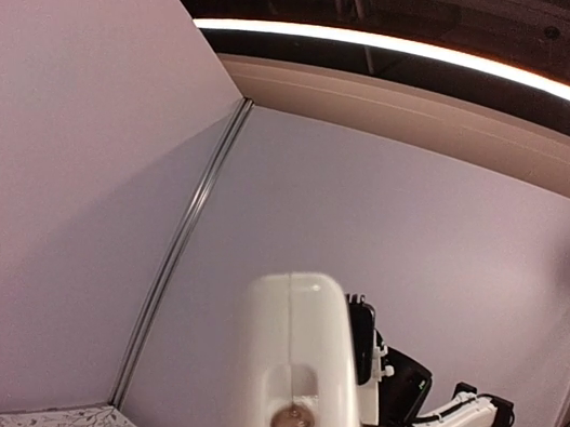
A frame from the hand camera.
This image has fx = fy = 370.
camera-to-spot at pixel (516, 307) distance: 0.671 m
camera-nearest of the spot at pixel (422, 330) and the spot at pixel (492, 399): The spot at pixel (492, 399)
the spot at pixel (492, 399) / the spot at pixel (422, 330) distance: 0.319 m
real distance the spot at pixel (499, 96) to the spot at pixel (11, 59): 2.736 m
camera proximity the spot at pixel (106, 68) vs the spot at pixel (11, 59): The spot at pixel (11, 59)
